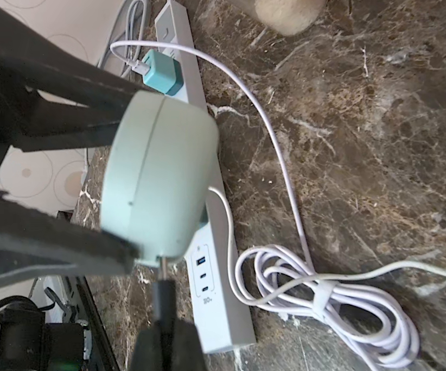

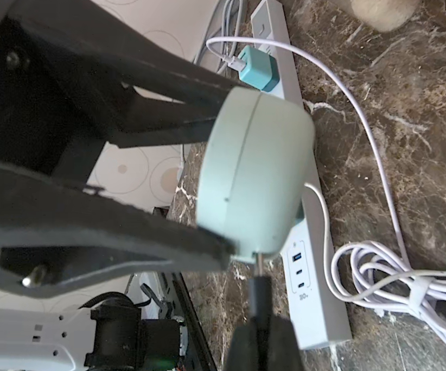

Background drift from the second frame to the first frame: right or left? left
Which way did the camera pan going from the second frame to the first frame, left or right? right
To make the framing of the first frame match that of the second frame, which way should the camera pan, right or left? left
